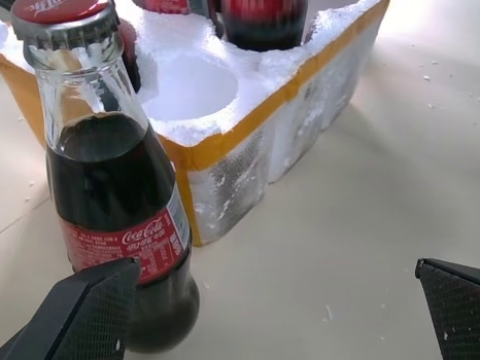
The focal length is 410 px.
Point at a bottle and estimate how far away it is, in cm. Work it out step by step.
Location: (110, 171)
Edge pixels: (49, 184), (164, 152)
Apparent size = sqrt((164 - 49)**2 + (184 - 152)**2) = 119 px
Actual size ~ 4.1 cm
Depth = focal length * actual size / apparent size = 410 * 4.1 / 119 = 14.1 cm
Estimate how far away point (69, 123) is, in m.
0.122
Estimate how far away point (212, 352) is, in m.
0.225
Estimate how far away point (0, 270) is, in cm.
25.3
